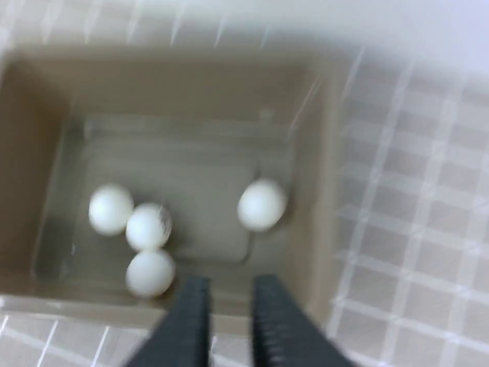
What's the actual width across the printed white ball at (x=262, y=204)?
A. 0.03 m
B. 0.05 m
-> B
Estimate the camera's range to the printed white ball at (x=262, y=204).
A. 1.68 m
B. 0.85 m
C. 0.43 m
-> C
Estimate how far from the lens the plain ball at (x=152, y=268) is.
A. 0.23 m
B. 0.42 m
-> B
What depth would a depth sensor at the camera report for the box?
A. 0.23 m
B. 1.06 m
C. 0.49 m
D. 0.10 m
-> C
